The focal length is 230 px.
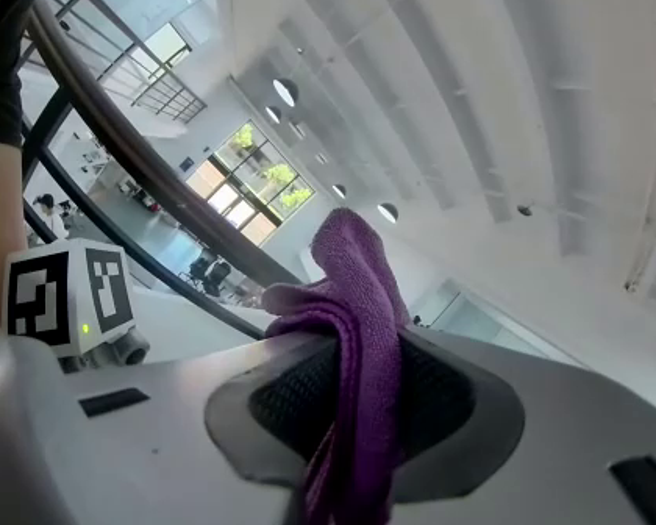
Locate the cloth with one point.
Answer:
[356, 378]

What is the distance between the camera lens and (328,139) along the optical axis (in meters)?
6.698

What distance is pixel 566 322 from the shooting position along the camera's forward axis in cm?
257.2

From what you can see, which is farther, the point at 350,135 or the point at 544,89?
the point at 350,135

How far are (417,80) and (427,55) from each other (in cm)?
63.9

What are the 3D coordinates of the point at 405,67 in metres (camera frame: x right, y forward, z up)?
(1.154, 2.809, 3.093)

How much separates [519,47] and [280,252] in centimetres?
862.3

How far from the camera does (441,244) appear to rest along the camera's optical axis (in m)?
5.308

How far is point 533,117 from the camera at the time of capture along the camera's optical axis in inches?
69.99

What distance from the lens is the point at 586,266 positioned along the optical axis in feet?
8.417

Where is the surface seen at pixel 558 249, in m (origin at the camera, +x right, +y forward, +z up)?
(3.802, 2.838, 0.023)

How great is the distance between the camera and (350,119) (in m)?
5.223

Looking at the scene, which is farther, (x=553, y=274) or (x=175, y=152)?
(x=175, y=152)

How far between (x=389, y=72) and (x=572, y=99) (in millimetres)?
3051

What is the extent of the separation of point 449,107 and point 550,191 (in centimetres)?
199.3

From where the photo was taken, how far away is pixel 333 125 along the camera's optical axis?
5918mm

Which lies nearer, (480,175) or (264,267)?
(264,267)

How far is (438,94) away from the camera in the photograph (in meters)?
2.737
